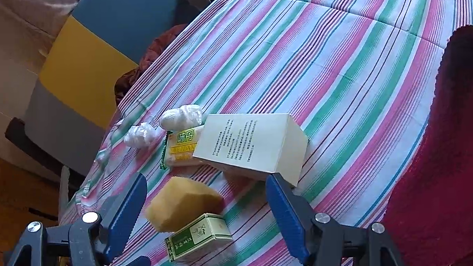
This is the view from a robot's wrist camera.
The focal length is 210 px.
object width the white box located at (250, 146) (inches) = 1.9
